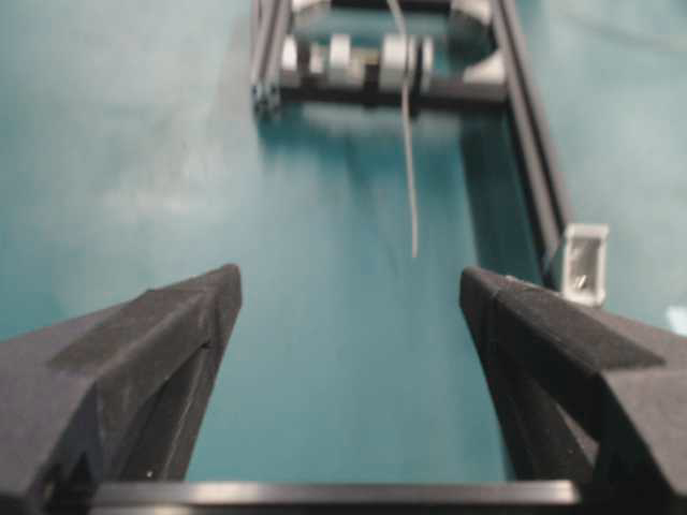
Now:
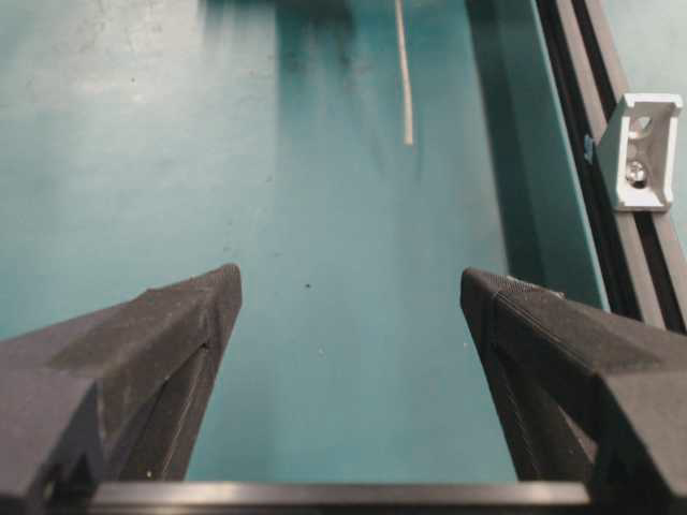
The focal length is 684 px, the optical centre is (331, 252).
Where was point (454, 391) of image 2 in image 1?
[448, 435]
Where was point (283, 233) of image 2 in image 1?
[322, 318]
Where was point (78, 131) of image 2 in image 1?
[169, 239]
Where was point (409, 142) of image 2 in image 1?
[414, 254]
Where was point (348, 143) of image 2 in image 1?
[370, 253]
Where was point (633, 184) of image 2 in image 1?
[576, 289]
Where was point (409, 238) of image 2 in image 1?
[415, 324]
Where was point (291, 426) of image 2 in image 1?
[329, 457]
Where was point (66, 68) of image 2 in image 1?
[158, 191]
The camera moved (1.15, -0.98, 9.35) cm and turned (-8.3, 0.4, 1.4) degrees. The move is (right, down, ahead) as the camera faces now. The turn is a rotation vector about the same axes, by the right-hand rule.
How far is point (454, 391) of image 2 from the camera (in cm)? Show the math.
Same point in image 1: (448, 435)
Lens distortion: small
With the camera's turn undone = (448, 435) rotated by (8.3, -0.4, -1.4) degrees = (443, 329)
Disparity in y = 329 - 391 = -62 px
Pixels from centre = 329 - 252 = 77 px
Depth = (focal length × move down - pixels from centre × move ahead) / disparity = (684 × (-0.98) - 77 × 9.35) / (-62) = (-670.32 - 719.95) / (-62) = -1390.27 / (-62) = 22.4 cm
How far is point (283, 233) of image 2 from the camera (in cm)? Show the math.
Same point in image 1: (322, 318)
Lens distortion: small
With the camera's turn undone = (322, 318) rotated by (8.3, -0.4, -1.4) degrees = (318, 219)
Disparity in x = 318 - 283 = 35 px
Pixels from centre = 318 - 331 = -13 px
Depth = (focal length × move right - pixels from centre × move ahead) / disparity = (684 × 1.15 - (-13) × 9.35) / 35 = (786.6 - (-121.55)) / 35 = 908.15 / 35 = 25.9 cm
